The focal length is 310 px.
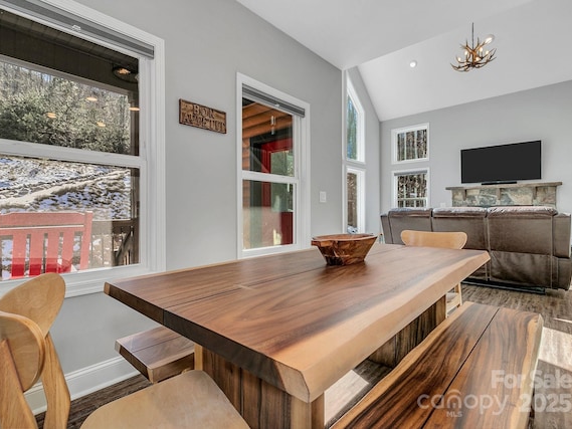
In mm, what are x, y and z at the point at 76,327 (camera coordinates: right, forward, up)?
(-1130, 1603, -608)

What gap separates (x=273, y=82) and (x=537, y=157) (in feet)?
19.1

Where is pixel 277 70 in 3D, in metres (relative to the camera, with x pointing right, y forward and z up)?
(-0.08, 2.88, 1.35)

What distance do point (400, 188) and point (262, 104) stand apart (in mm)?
5871

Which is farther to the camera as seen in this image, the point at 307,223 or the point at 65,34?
the point at 307,223

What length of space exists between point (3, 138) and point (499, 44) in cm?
697

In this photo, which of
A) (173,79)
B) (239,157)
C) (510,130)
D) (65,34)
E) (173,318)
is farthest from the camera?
(510,130)

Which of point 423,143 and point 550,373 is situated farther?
point 423,143

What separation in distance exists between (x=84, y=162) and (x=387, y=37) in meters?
2.86

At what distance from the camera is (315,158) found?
3360 mm

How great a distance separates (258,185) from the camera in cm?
284

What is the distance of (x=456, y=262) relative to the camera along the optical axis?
129cm

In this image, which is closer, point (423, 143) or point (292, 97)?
point (292, 97)

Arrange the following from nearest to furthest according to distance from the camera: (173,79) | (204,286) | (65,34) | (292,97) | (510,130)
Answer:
(204,286) < (65,34) < (173,79) < (292,97) < (510,130)

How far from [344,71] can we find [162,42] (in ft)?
8.10

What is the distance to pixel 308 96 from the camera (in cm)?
325

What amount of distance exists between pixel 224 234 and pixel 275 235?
31.5 inches

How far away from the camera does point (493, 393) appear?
2.84 ft

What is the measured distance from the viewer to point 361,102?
22.9ft

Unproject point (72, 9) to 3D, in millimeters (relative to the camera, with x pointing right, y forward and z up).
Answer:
(-1137, 1582, 1093)

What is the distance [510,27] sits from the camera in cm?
519

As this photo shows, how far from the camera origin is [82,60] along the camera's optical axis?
5.67ft

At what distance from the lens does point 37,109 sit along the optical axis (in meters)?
1.55
